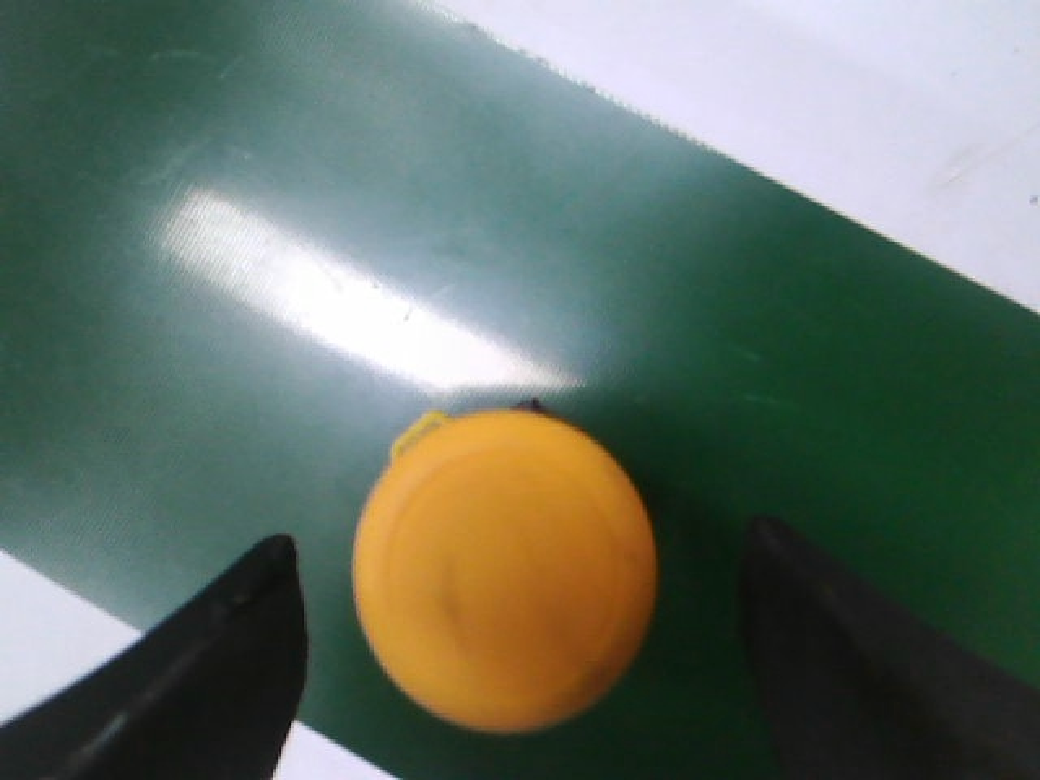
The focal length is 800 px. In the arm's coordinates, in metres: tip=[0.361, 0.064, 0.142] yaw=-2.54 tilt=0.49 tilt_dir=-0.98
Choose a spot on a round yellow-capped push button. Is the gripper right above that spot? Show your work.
Round yellow-capped push button: pixel (506, 566)
Where the gripper would land: (535, 590)
Error right in the picture ~ -0.004 m
Error up in the picture ~ 0.004 m
Picture right, in the arm's axes = (cos(yaw), sin(yaw)) = (cos(-2.54), sin(-2.54)) = (-0.824, -0.566)
Picture up, in the arm's axes = (-sin(yaw), cos(yaw)) = (0.566, -0.824)
Move = error right * picture right + error up * picture up = -0.004 * (-0.824, -0.566) + 0.004 * (0.566, -0.824) = (0.006, -0.001) m
Target = tip + move = (0.361, 0.064) + (0.006, -0.001) = (0.367, 0.063) m
Length of the move = sqrt(0.006**2 + (-0.001)**2) = 0.006 m
Lined up (within 0.02 m)? 0.006 < 0.02, so yes
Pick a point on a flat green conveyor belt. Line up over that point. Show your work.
Flat green conveyor belt: pixel (764, 356)
Where the gripper would land: (535, 590)
Error right in the picture ~ 0.050 m
Error up in the picture ~ 0.041 m
Picture right, in the arm's axes = (cos(yaw), sin(yaw)) = (cos(-2.54), sin(-2.54)) = (-0.824, -0.566)
Picture up, in the arm's axes = (-sin(yaw), cos(yaw)) = (0.566, -0.824)
Move = error right * picture right + error up * picture up = 0.050 * (-0.824, -0.566) + 0.041 * (0.566, -0.824) = (-0.018, -0.062) m
Target = tip + move = (0.361, 0.064) + (-0.018, -0.062) = (0.343, 0.002) m
Length of the move = sqrt((-0.018)**2 + (-0.062)**2) = 0.065 m
Lined up to begin with (within 0.02 m)? 0.065 >= 0.02, so no
